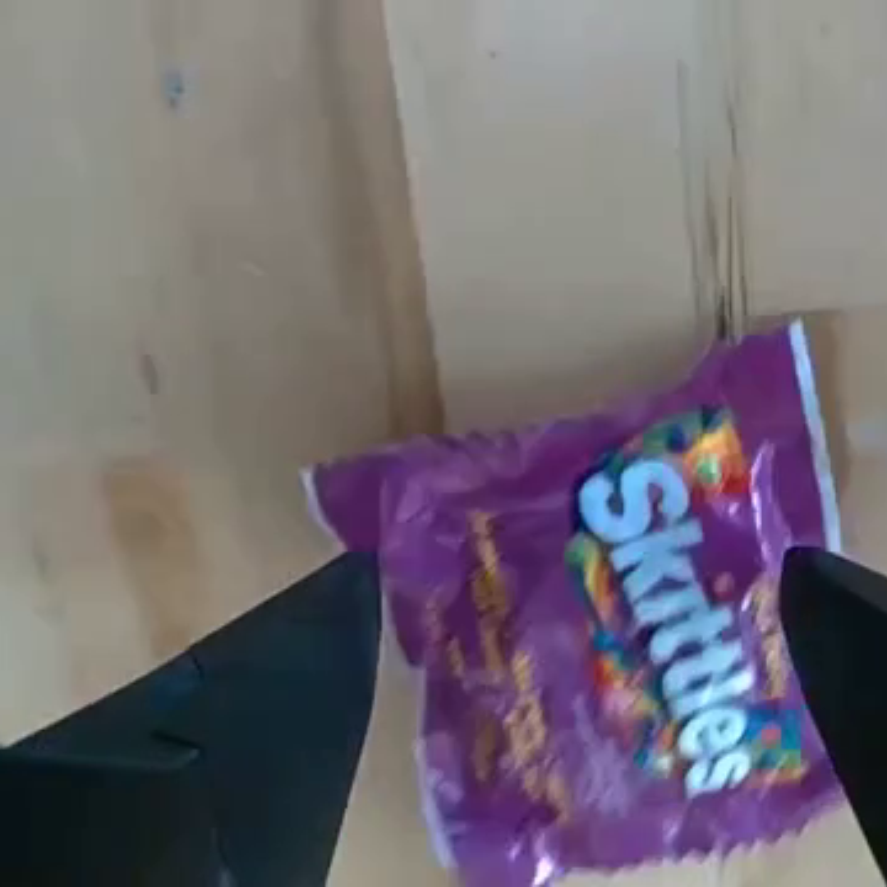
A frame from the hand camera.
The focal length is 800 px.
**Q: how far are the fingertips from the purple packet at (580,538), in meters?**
0.006

